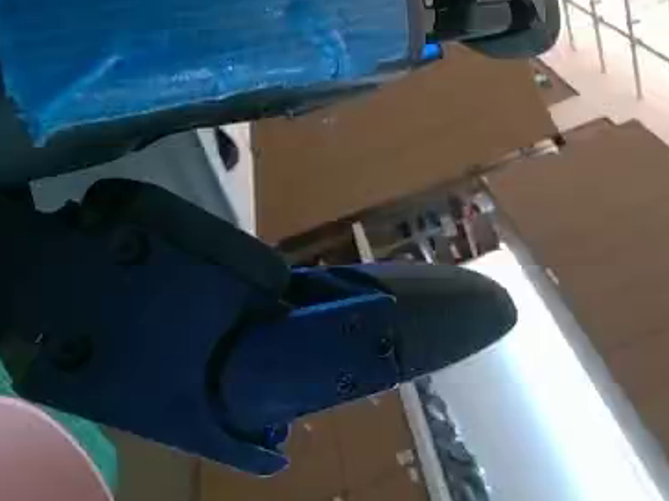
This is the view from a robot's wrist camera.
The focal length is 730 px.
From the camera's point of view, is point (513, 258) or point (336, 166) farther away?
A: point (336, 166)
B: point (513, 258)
A
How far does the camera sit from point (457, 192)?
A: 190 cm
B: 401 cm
B
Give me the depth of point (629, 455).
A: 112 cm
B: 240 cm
B
